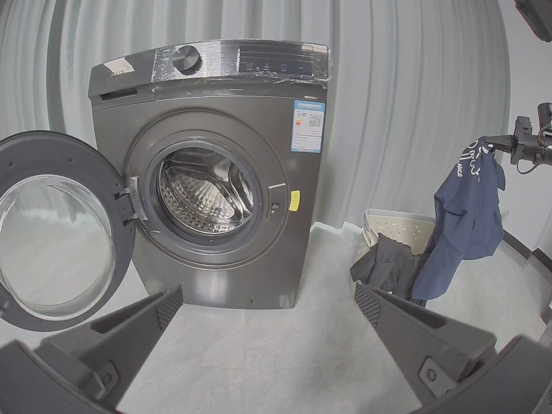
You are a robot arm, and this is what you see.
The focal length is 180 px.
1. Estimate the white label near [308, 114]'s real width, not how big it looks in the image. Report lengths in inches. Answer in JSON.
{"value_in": 2.7}
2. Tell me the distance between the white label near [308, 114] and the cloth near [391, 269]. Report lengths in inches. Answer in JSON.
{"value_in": 20.1}
